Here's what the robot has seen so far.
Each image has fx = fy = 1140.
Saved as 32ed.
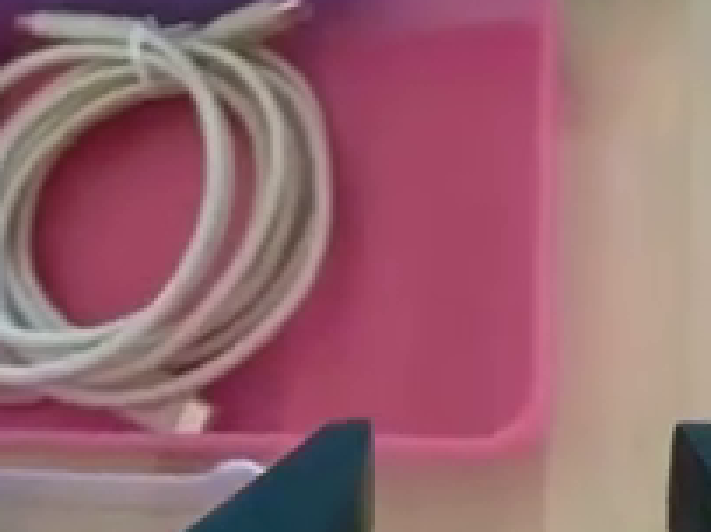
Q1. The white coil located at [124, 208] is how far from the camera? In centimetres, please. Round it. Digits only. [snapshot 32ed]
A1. 45

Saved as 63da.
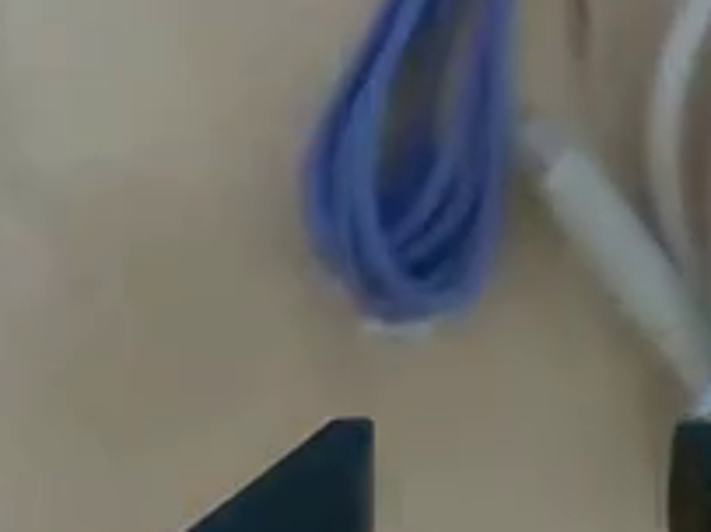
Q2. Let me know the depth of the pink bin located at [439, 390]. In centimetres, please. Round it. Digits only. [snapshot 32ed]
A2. 39

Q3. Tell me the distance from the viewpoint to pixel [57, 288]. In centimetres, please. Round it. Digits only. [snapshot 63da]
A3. 20

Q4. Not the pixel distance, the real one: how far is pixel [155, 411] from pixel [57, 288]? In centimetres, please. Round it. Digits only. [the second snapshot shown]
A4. 3

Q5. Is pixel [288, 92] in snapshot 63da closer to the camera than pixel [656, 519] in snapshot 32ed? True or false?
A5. True

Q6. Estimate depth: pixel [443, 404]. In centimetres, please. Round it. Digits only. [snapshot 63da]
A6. 20

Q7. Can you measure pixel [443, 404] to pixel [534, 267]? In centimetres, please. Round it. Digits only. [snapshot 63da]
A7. 3

